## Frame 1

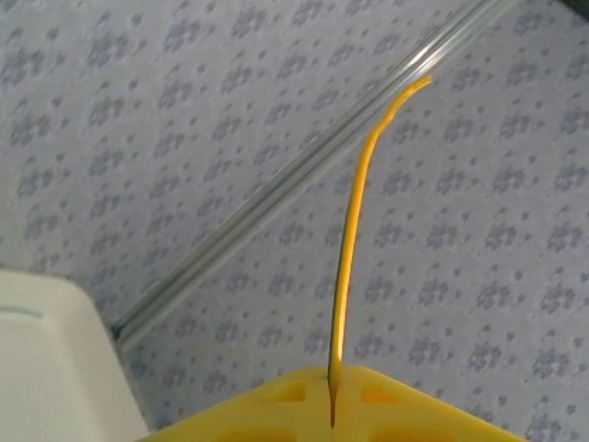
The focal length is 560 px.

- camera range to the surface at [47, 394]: 31.5 in.
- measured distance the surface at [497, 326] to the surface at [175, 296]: 22.1 in.
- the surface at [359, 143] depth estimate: 37.0 in.
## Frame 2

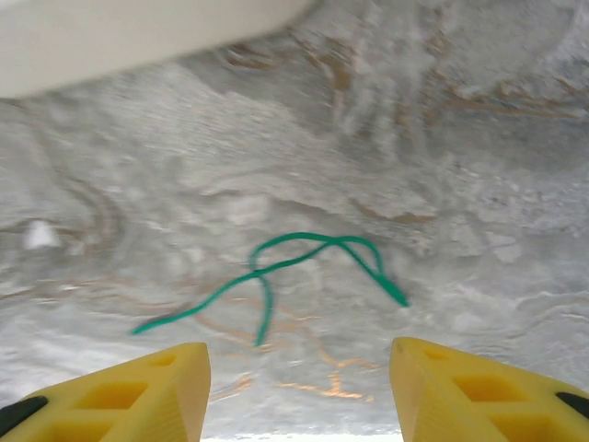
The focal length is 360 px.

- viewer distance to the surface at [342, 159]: 7.1 in.
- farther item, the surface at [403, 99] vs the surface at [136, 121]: The surface at [136, 121].
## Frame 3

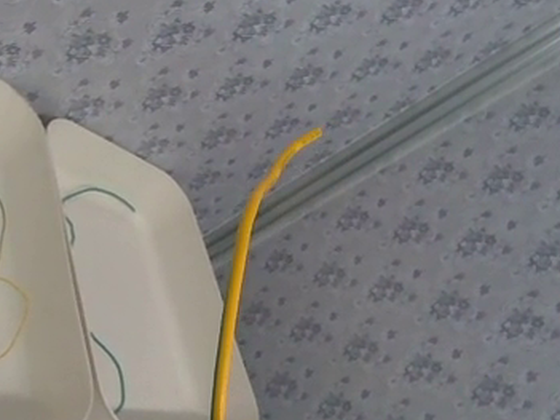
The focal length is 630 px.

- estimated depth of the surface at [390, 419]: 31.8 in.
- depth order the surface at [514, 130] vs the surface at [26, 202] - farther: The surface at [514, 130].
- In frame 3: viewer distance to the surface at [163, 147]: 30.8 in.
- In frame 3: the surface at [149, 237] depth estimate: 32.6 in.
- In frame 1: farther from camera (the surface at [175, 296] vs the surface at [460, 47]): The surface at [175, 296].
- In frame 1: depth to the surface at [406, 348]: 32.8 in.
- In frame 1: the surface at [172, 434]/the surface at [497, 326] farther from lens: The surface at [497, 326].
